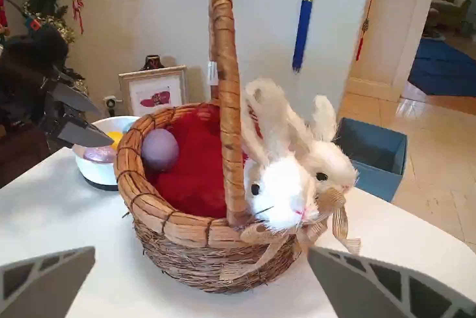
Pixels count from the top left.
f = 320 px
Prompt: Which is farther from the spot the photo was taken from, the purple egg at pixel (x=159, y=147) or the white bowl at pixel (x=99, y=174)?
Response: the white bowl

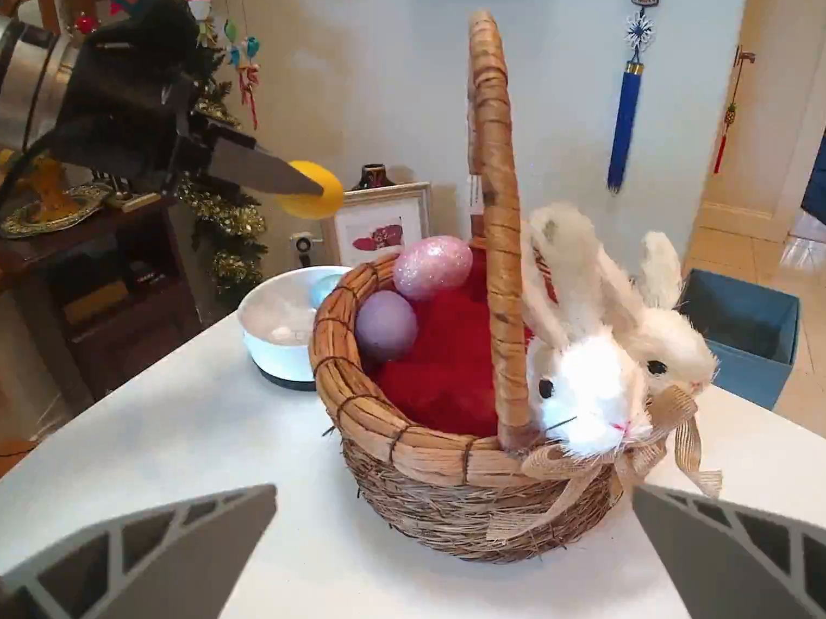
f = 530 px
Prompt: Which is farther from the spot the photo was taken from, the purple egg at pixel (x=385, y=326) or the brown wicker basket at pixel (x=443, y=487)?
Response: the purple egg

